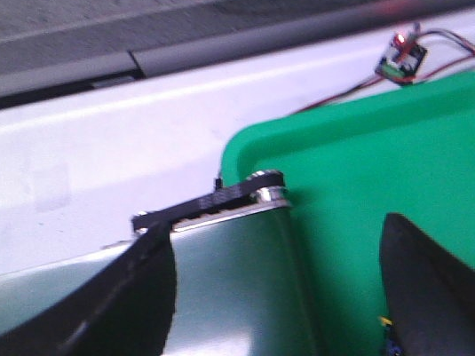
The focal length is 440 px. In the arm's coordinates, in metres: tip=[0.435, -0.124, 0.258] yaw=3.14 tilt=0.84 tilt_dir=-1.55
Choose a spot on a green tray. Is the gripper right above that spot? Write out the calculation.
Green tray: at (452, 152)
Where the gripper would land: (294, 312)
Gap right in the picture ≈ 0.137 m
Gap up in the picture ≈ 0.128 m
Picture right, in the arm's axes = (cos(yaw), sin(yaw)) = (cos(3.14), sin(3.14)) = (-1.000, 0.002)
Picture up, in the arm's axes = (-sin(yaw), cos(yaw)) = (-0.002, -1.000)
Move = gap right × picture right + gap up × picture up = 0.137 × (-1.000, 0.002) + 0.128 × (-0.002, -1.000) = (-0.137, -0.128) m
Target = tip + move = (0.435, -0.124) + (-0.137, -0.128) = (0.298, -0.252) m
Length of the move = √((-0.137)² + (-0.128)²) = 0.187 m
Lined up (within 0.02 m)? 0.187 ≥ 0.02, so no
